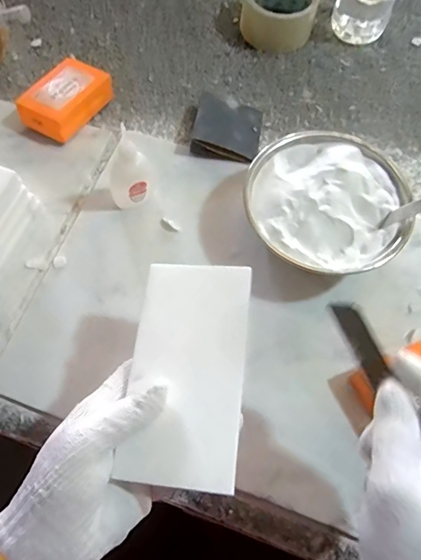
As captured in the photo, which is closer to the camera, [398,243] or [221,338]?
[221,338]

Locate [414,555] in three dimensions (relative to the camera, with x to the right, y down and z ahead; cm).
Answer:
(9.9, 13.5, 22.1)

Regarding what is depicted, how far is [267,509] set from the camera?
1.155 feet

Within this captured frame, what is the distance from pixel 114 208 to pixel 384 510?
0.351 m

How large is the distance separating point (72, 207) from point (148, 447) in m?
0.276

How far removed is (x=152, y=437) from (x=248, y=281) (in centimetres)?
12.6

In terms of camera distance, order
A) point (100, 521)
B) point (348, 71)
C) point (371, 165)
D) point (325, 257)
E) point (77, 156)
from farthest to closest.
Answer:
point (348, 71) > point (77, 156) > point (371, 165) > point (325, 257) > point (100, 521)

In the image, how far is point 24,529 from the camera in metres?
0.239

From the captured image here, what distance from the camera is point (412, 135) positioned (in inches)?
20.86

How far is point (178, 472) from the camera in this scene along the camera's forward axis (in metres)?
0.268

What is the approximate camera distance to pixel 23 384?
1.255 ft

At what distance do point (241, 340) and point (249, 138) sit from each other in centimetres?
27.5

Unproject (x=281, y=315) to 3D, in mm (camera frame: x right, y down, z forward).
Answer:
(64, 32, 414)

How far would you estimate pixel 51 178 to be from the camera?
1.538ft

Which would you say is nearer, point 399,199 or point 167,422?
point 167,422

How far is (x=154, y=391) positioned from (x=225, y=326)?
69 mm

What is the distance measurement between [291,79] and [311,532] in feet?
1.588

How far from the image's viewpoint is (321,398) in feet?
1.276

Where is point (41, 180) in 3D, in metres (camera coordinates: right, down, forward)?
(-0.176, -0.104, 0.464)

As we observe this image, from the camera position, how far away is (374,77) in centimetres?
56.9

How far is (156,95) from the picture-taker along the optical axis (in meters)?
0.536

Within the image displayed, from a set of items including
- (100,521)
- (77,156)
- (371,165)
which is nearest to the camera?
(100,521)

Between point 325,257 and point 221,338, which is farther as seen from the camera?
point 325,257
